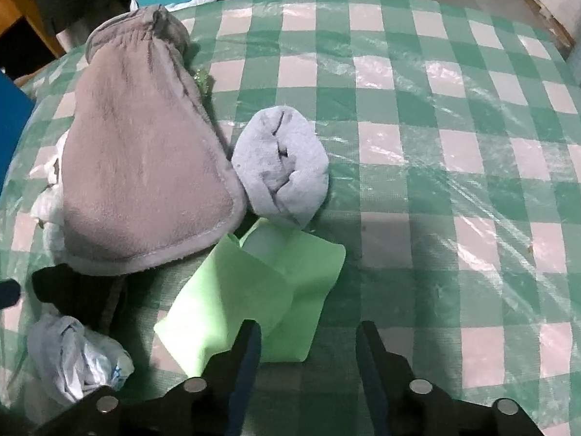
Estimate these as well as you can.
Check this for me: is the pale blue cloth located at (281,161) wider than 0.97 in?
yes
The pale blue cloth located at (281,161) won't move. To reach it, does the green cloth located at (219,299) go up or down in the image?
up
